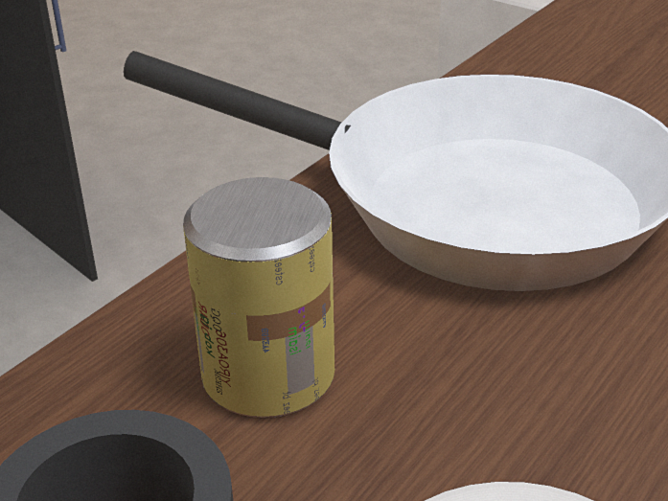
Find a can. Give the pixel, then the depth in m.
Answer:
[262,294], 0.499 m

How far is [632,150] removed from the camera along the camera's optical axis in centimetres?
73.6

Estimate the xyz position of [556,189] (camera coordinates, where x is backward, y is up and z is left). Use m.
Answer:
(-0.730, 0.044, -0.158)

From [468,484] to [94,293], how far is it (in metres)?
1.695

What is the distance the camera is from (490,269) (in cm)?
61.7

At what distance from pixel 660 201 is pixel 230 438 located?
33.1cm

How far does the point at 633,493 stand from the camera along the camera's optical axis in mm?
503

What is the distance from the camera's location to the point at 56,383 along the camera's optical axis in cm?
57.6

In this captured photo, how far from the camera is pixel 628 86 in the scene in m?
0.872

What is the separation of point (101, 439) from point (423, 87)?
1.339ft

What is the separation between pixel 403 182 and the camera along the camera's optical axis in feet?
2.430

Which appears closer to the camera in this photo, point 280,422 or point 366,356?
point 280,422

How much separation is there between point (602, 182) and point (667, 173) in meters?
0.055

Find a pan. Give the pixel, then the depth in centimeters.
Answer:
[481,170], 75.2 centimeters

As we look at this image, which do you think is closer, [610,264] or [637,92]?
[610,264]

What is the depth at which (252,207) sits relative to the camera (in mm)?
518

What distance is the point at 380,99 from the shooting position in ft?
2.494

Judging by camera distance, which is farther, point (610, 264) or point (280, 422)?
point (610, 264)

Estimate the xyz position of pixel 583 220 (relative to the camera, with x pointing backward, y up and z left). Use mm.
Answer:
(-696, 20, -169)
